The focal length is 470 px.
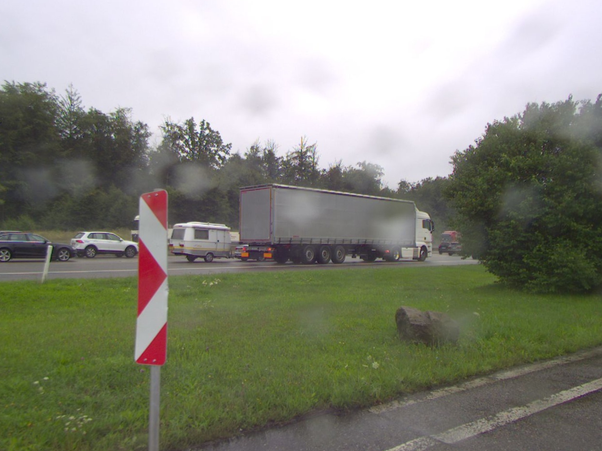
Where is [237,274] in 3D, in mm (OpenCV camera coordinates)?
(-2052, 1500, 15013)

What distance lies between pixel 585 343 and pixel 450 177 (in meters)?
8.67

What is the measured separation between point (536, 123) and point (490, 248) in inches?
143

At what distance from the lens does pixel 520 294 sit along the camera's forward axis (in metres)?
11.6

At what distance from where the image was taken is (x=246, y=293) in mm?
11571

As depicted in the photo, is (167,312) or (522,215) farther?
(522,215)

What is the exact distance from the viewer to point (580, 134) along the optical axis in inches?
526

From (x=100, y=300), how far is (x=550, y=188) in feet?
38.2

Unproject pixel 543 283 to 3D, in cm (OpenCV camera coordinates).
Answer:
(635, 150, 1312)

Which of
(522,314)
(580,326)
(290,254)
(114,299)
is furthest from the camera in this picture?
(290,254)

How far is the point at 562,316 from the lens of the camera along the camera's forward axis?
785 centimetres

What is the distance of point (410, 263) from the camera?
24453 mm

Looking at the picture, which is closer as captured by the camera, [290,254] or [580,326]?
[580,326]

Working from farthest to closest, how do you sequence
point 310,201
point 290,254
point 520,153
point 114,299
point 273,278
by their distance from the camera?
point 310,201
point 290,254
point 273,278
point 520,153
point 114,299

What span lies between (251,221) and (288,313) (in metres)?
15.6

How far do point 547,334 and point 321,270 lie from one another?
1168cm

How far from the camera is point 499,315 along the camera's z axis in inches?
316

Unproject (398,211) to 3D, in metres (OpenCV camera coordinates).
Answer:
(6.41, -0.86, 32.34)

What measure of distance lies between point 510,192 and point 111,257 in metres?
12.6

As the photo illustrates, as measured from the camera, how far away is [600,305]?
31.0 feet

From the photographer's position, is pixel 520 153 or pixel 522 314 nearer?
pixel 522 314

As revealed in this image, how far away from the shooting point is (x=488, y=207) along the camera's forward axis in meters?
13.9

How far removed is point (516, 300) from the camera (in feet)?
34.6
